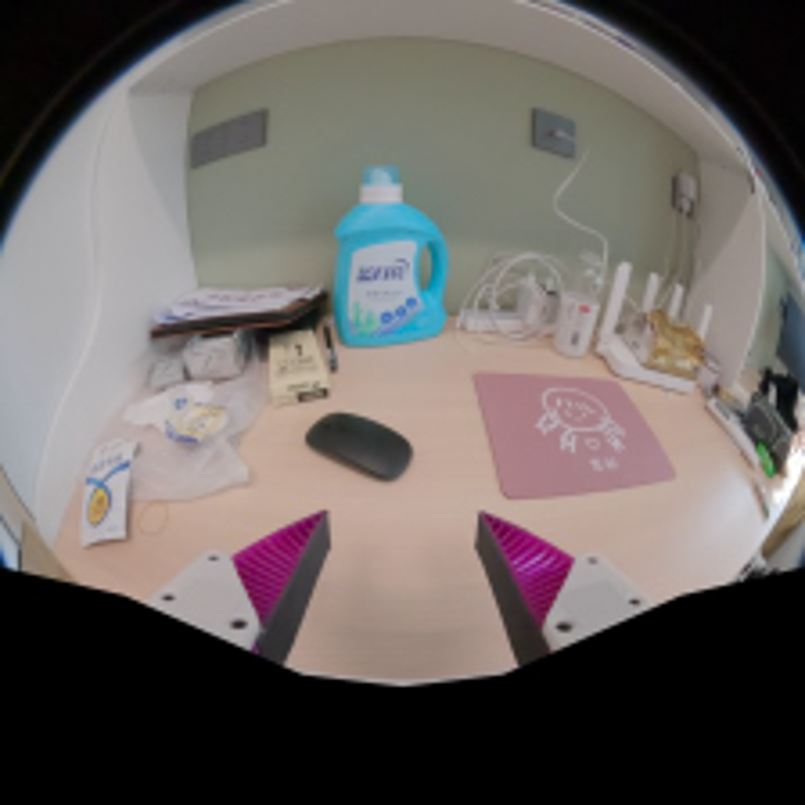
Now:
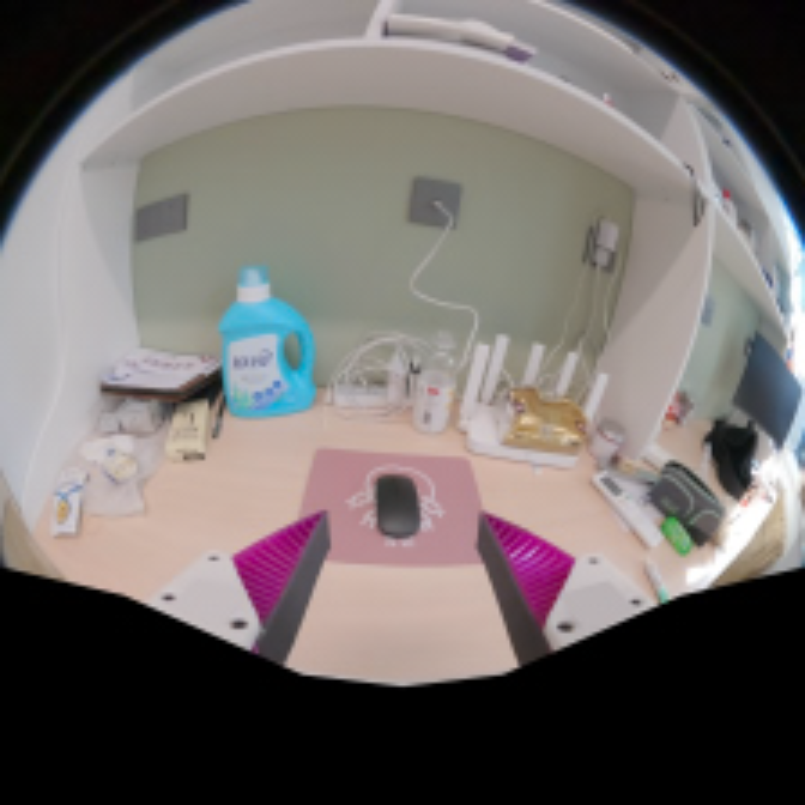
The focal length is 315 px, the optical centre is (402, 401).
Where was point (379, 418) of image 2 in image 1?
[518, 344]
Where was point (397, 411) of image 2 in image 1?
[536, 335]
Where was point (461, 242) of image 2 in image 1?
[580, 172]
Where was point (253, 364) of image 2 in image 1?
[385, 277]
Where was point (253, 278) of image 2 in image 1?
[381, 177]
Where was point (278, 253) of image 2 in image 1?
[393, 164]
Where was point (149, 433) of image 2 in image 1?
[232, 376]
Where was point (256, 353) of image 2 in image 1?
[390, 264]
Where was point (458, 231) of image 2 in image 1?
[576, 162]
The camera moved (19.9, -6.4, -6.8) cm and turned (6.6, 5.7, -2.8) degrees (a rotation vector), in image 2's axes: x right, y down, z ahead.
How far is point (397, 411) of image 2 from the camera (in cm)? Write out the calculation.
Same point in image 1: (536, 335)
Lens distortion: too large to triangulate
Depth by eye ≈ 63.2 cm
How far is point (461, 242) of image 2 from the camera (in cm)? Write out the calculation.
Same point in image 1: (580, 172)
Lens distortion: too large to triangulate
Depth by eye ≈ 53.3 cm
